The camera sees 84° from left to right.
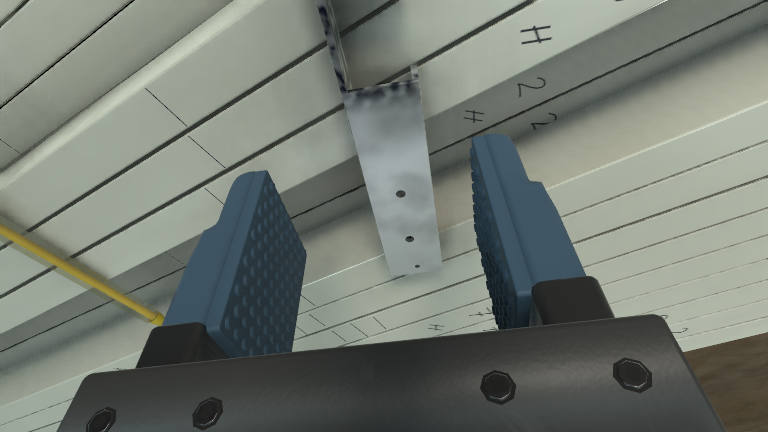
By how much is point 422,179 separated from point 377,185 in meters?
0.016

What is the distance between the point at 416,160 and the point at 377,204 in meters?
0.025

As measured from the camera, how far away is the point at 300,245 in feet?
0.456

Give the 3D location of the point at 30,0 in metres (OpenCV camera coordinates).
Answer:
(-0.132, -0.080, 0.159)

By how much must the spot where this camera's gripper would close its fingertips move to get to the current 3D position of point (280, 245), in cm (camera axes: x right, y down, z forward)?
(-2.8, 1.3, -1.0)

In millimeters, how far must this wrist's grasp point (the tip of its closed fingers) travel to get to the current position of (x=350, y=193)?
97

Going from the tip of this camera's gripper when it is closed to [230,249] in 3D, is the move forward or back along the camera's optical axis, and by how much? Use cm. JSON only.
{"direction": "back", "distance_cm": 3.1}

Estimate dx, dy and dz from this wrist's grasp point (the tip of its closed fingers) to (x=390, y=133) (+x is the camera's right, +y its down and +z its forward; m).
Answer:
(0.004, -0.023, 0.008)

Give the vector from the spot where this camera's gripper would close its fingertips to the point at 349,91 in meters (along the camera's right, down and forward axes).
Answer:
(-0.009, -0.034, -0.001)

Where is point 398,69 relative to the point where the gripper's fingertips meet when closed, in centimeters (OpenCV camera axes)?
(0.6, -4.3, 0.6)

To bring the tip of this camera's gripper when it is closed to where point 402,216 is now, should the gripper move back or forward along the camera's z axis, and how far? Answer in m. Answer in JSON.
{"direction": "forward", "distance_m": 0.035}

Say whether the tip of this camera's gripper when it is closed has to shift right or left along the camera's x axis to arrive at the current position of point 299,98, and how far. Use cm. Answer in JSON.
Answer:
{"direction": "left", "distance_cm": 2.7}

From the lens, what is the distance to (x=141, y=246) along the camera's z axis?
195 millimetres

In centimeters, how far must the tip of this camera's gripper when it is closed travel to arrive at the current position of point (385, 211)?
3.3

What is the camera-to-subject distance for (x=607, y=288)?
0.220m

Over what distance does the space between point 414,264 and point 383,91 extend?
0.273 feet

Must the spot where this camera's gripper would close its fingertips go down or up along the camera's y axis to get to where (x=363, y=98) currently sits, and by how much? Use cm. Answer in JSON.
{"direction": "up", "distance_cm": 3.2}

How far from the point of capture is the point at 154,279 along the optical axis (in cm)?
27.6

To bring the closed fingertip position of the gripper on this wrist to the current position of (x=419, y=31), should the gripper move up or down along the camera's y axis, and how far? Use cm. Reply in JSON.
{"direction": "up", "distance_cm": 5.1}

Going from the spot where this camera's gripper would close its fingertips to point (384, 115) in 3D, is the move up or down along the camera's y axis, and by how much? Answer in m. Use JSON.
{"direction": "up", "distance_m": 0.028}
